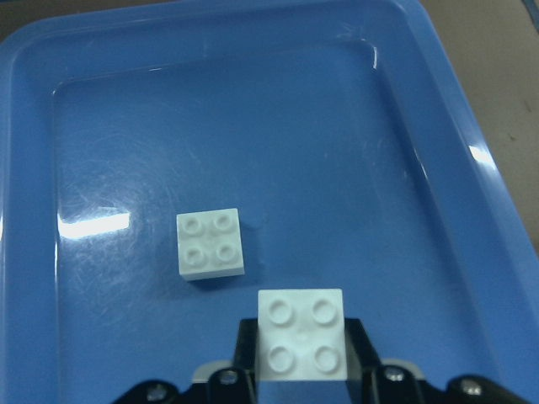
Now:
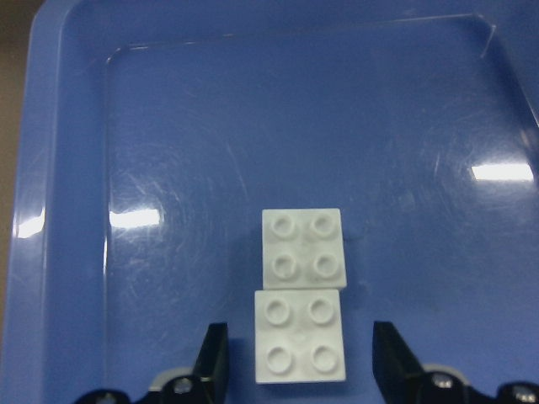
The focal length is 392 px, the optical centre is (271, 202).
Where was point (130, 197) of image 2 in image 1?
[75, 204]
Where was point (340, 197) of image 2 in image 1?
[245, 196]
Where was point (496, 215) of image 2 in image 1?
[369, 203]
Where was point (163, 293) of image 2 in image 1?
[103, 279]
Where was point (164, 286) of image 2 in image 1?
[104, 274]
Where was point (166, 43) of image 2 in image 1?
[103, 74]
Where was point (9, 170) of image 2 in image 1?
out of view
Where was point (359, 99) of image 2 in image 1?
[263, 115]
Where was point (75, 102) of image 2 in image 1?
[25, 130]
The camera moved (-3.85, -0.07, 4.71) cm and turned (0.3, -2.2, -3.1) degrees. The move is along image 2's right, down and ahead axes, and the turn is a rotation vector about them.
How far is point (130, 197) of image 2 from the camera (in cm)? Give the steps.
Match in image 1: (75, 204)
Lens distortion: small
Corrected for the turn = (75, 204) rotated by (-0.3, 2.2, 3.1) degrees = (94, 196)
Shift in x = 94 - 130 = -36 px
Pixels from centre = 94 - 271 = -177 px
Depth = (focal length * move right - pixels from centre * move ahead) / shift = (392 * (-3.85) - (-177) * 4.71) / (-36) = (-1509.2 - (-833.67)) / (-36) = -675.53 / (-36) = 18.8 cm
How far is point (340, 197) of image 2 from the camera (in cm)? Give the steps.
Match in image 1: (245, 196)
Lens distortion: small
Corrected for the turn = (245, 196) rotated by (-0.3, 2.2, 3.1) degrees = (260, 197)
Shift in x = 260 - 340 = -80 px
Pixels from centre = 260 - 271 = -11 px
Depth = (focal length * move right - pixels from centre * move ahead) / shift = (392 * (-3.85) - (-11) * 4.71) / (-80) = (-1509.2 - (-51.81)) / (-80) = -1457.39 / (-80) = 18.2 cm
